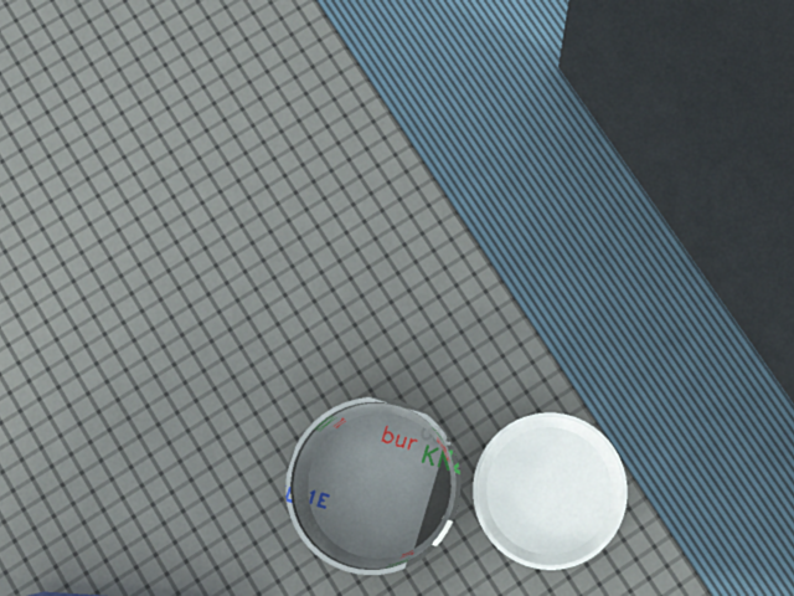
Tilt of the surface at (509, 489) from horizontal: 0°
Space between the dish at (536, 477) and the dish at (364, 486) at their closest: 0.006 m
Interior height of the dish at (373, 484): 0.024 m
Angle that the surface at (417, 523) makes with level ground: 0°
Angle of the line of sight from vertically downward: 11°
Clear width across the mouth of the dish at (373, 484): 0.064 m
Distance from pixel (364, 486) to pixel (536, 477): 0.071 m
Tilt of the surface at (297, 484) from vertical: 5°
